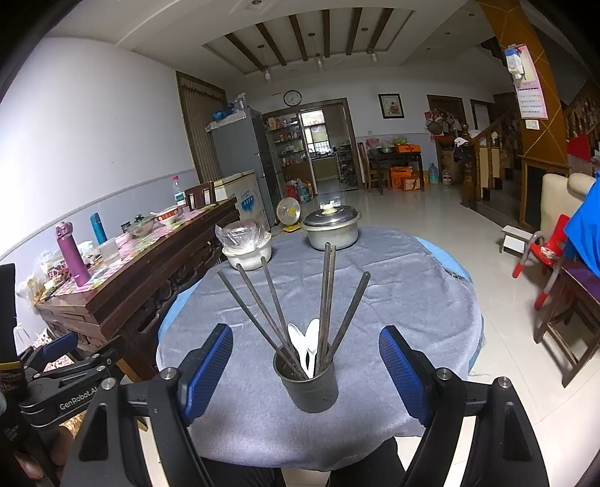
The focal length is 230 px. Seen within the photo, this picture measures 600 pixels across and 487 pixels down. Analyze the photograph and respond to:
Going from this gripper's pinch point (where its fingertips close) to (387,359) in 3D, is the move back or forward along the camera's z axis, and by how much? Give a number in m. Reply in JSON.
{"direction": "back", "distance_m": 0.020}

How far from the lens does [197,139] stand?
2.441 meters

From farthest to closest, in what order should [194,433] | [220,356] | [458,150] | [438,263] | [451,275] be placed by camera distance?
[458,150] > [438,263] > [451,275] > [194,433] > [220,356]

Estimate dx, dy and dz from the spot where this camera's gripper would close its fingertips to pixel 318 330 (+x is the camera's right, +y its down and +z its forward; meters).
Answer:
(0.018, 0.050, 0.164)

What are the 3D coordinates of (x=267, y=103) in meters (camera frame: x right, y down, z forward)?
(-0.752, -3.352, 3.895)

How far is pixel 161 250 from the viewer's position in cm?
63.1

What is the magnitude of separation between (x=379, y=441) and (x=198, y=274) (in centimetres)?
80.9

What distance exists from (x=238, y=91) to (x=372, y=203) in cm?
344.1

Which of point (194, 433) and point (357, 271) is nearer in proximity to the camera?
point (194, 433)

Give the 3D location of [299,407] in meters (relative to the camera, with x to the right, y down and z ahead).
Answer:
(-0.006, 0.212, 0.296)

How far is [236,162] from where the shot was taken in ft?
9.460

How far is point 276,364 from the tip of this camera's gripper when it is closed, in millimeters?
183

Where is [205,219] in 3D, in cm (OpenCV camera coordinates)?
(-41.8, -19.1, 90.5)

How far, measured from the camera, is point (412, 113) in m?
3.662

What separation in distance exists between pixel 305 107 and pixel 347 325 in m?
4.935

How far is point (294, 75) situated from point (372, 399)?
16.691 ft

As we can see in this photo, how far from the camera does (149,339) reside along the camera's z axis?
53.3 centimetres

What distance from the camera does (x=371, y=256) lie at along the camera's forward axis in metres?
0.689

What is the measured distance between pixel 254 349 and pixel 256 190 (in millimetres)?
2576

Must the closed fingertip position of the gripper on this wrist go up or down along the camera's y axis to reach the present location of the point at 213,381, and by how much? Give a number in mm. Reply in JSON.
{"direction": "down", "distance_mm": 18}

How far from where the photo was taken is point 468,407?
62mm

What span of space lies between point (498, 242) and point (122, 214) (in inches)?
129.24

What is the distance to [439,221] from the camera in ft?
7.608

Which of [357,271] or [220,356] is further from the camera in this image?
[357,271]

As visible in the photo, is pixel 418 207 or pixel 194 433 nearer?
pixel 194 433

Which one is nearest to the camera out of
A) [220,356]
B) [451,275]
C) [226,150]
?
[220,356]

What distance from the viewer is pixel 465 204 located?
2.654m
